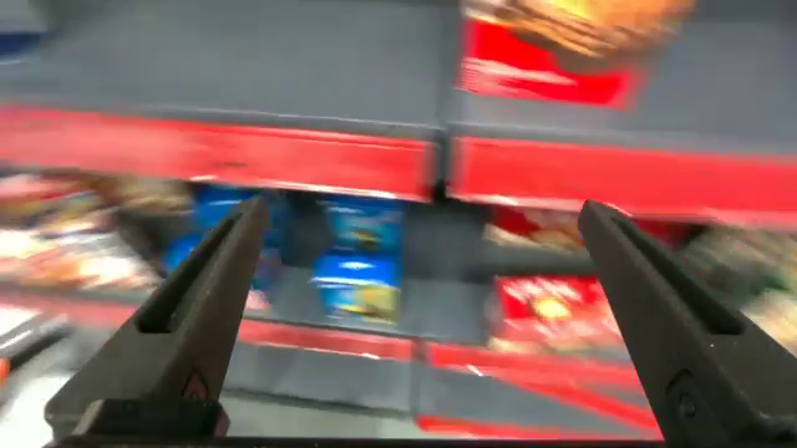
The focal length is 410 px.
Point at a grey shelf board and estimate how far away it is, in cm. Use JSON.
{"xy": [316, 64], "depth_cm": 28.8}
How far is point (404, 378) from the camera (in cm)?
71.0
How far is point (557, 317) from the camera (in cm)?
50.3
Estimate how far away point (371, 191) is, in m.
0.278
